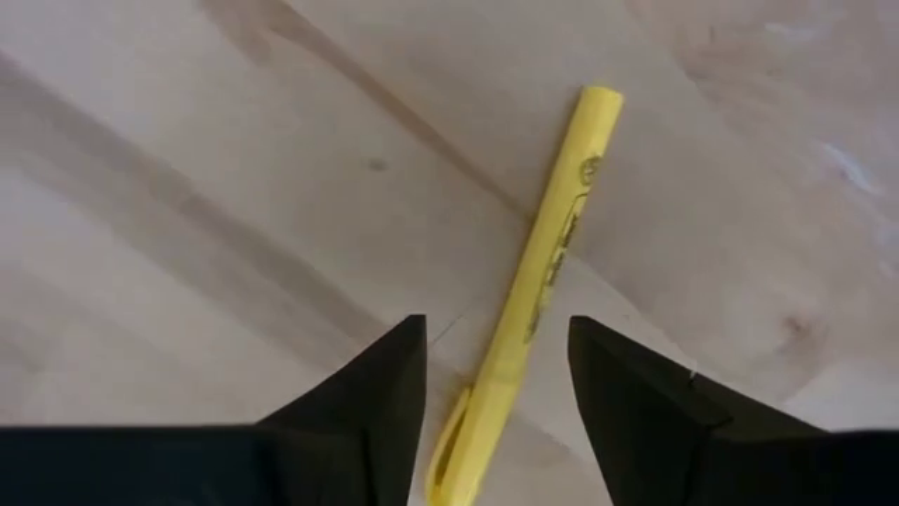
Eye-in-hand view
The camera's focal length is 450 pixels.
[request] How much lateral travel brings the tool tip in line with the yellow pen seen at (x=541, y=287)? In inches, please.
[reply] 0.5 inches to the right
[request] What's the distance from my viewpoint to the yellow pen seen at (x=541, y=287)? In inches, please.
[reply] roughly 4.4 inches
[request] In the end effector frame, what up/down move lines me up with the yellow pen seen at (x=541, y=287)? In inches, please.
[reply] 0.4 inches up
